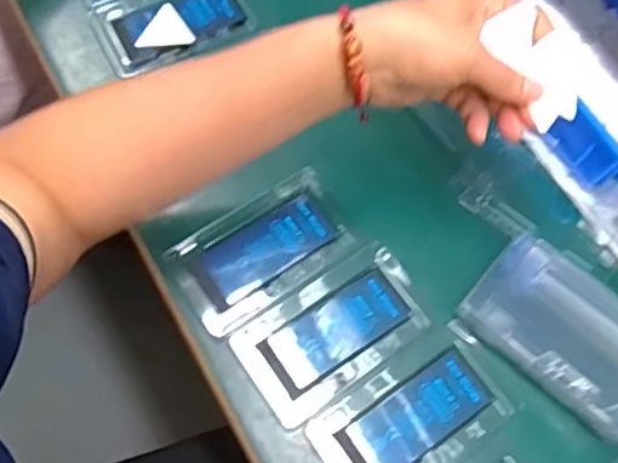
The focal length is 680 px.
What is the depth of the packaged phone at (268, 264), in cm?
48.3
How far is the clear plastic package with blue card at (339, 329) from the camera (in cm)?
45.7
